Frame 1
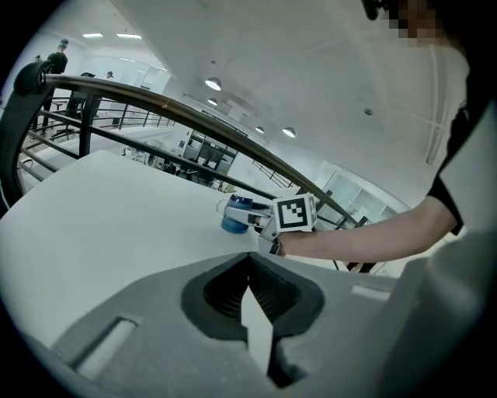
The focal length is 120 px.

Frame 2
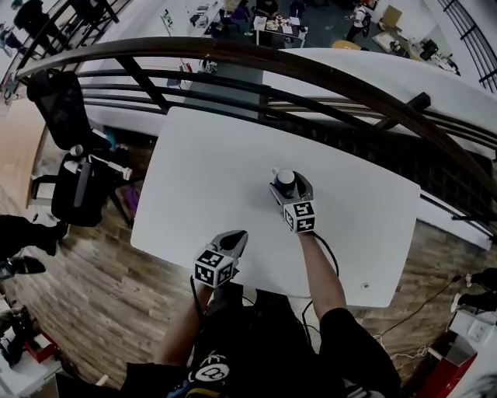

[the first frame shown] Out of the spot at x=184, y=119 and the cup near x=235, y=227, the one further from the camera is the spot at x=184, y=119.
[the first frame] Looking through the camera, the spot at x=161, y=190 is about 0.300 metres away.
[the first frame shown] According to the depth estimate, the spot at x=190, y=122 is 0.414 metres from the camera.
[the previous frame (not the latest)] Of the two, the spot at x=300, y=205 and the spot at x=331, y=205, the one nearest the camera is the spot at x=300, y=205.
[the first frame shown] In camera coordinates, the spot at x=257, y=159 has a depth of 0.598 metres.
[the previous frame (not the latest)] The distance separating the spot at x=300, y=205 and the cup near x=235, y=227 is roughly 0.172 metres.
